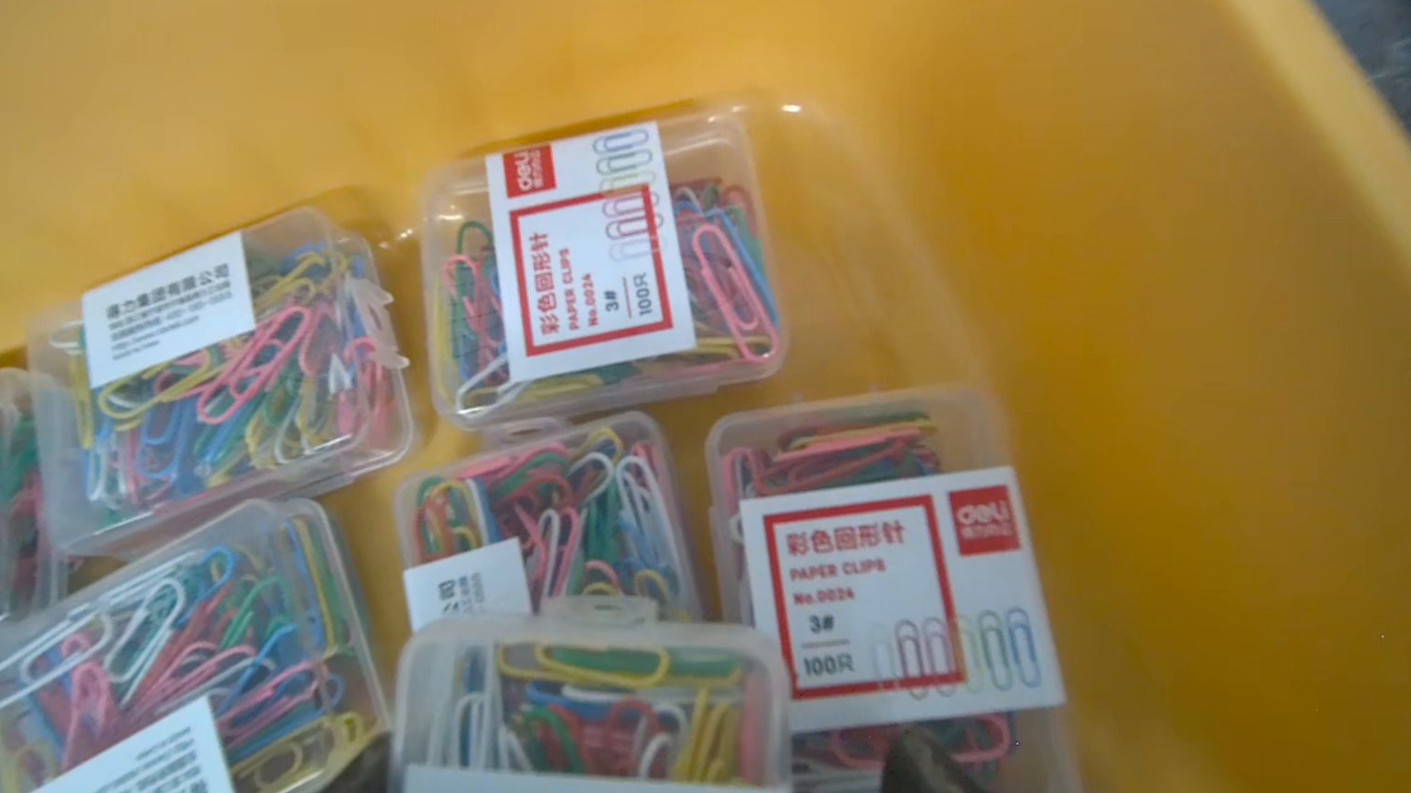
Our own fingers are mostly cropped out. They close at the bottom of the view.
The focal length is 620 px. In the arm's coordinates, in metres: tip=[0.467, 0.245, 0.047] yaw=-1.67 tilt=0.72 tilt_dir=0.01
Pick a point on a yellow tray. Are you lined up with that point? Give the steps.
Yellow tray: at (1108, 204)
Where the gripper would land if lowered vertically: (654, 762)
Error right in the picture ≈ 0.068 m
Error up in the picture ≈ 0.076 m
Picture right, in the arm's axes = (cos(yaw), sin(yaw)) = (cos(-1.67), sin(-1.67)) = (-0.099, -0.995)
Picture up, in the arm's axes = (-sin(yaw), cos(yaw)) = (0.995, -0.099)
Move = error right × picture right + error up × picture up = 0.068 × (-0.099, -0.995) + 0.076 × (0.995, -0.099) = (0.069, -0.075) m
Goal = tip + move = (0.467, 0.245) + (0.069, -0.075) = (0.536, 0.170) m
Distance to move = √(0.069² + (-0.075)²) = 0.102 m
Lined up (within 0.02 m)? 0.102 ≥ 0.02, so no
